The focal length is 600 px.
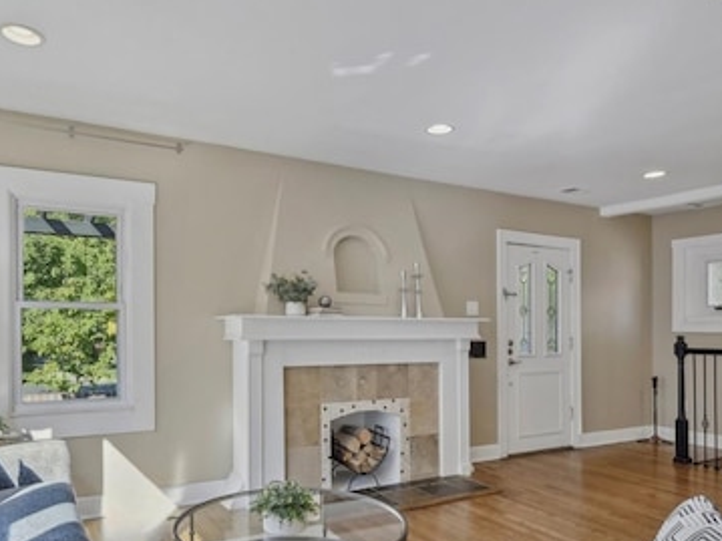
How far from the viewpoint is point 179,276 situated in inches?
158

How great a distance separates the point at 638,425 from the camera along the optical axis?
6520 mm

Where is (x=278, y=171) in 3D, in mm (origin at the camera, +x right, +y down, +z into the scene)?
(-622, -717, 4498)

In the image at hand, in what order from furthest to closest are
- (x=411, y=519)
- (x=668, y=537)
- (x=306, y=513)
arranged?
(x=411, y=519), (x=306, y=513), (x=668, y=537)

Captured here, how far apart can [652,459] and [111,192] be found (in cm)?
512

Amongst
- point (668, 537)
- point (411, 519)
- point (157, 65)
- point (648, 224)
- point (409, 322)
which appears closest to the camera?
point (668, 537)

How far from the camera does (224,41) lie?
2.74 metres

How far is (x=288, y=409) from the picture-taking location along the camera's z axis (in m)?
4.19

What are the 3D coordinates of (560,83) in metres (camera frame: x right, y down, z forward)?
(1.02, -0.95, 3.24)

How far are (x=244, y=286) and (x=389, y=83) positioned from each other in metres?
1.80

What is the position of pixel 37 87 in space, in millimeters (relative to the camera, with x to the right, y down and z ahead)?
(-1747, -974, 3233)

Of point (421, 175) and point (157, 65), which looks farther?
point (421, 175)

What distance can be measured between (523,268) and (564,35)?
3.42 meters

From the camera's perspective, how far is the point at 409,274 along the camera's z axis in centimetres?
501

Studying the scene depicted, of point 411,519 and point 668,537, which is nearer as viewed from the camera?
point 668,537

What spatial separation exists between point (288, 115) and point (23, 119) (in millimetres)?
1609

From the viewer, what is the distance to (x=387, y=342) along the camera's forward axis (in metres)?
4.63

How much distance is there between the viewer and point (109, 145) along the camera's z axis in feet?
12.7

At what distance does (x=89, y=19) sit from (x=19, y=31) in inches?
14.5

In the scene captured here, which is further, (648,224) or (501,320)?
(648,224)

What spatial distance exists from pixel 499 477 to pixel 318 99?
3278 millimetres

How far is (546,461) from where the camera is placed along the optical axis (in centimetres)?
541

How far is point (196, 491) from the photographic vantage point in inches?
154
